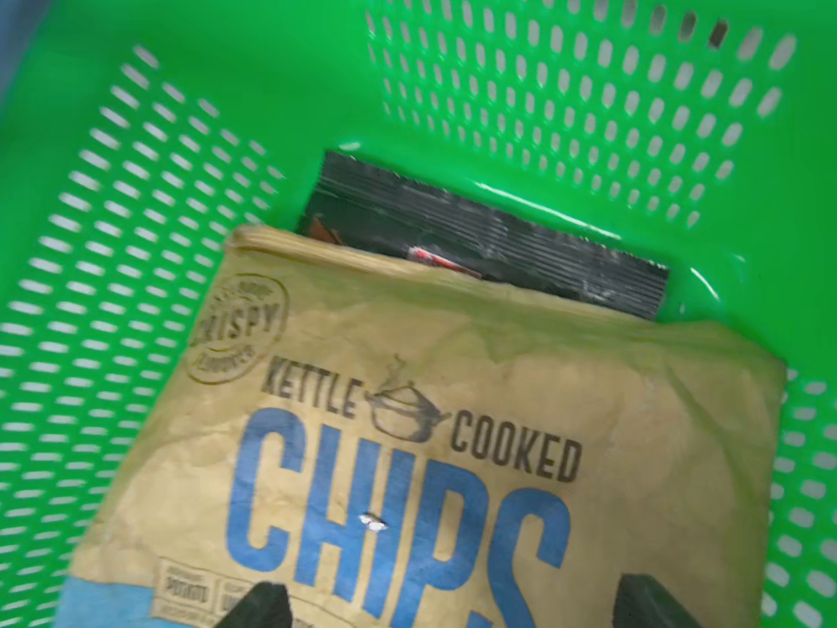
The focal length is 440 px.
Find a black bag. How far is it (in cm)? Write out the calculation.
Position in the image: (499, 241)
Endpoints: (313, 190), (663, 298)
Size in pixels = sqrt((663 - 313)^2 + (298 - 190)^2) = 366 px
Actual size ≈ 16.0 cm
Distance from the camera = focal length * actual size / size in pixels = 440 * 16.0 / 366 = 19.2 cm
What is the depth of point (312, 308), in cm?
16.8
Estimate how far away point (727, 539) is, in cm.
14.1
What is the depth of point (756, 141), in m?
0.127
